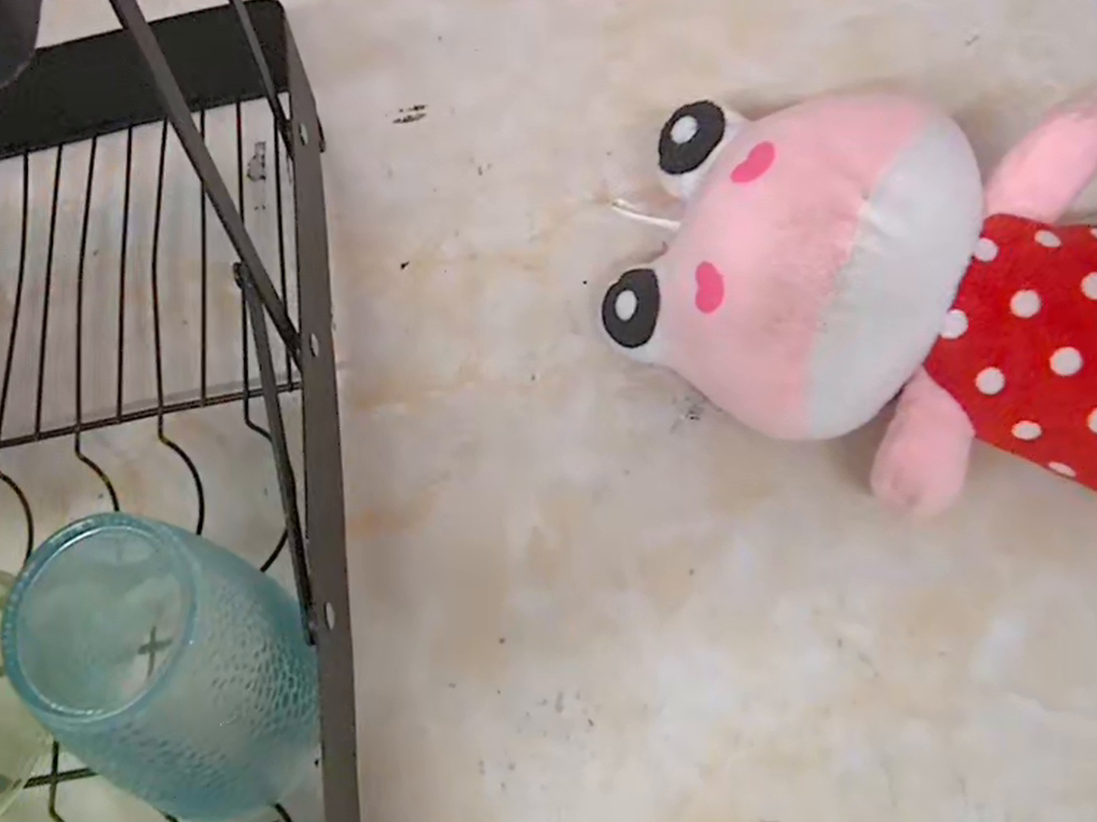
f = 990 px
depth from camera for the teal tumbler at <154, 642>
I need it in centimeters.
25.9 cm
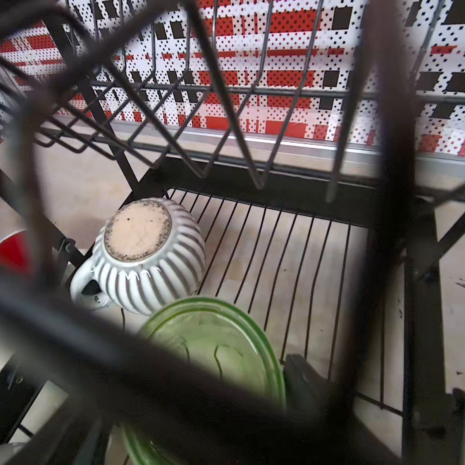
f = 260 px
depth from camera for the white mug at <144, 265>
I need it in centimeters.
20.6 cm
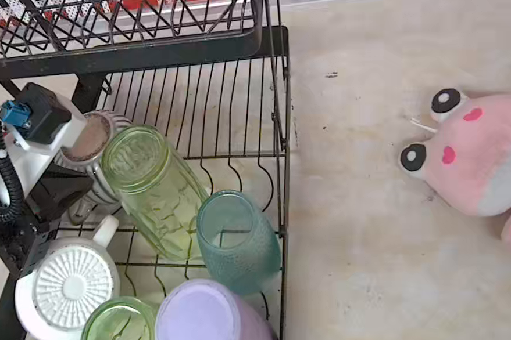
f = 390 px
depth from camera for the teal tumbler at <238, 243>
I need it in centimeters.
32.1 cm
